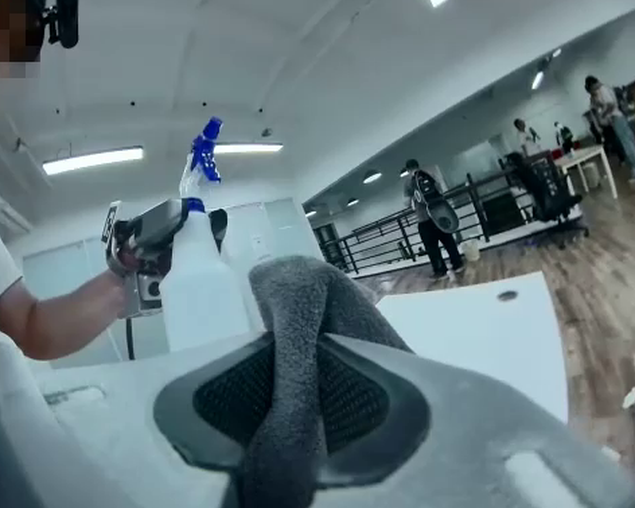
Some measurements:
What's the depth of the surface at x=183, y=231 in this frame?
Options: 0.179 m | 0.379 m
0.179 m
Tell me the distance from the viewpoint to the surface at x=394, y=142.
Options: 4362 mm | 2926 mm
2926 mm
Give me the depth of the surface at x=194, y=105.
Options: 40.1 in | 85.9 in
85.9 in
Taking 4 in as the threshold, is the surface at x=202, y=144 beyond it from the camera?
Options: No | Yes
Yes
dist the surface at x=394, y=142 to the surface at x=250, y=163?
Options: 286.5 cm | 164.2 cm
286.5 cm
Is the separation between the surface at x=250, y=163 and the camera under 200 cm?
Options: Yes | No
No
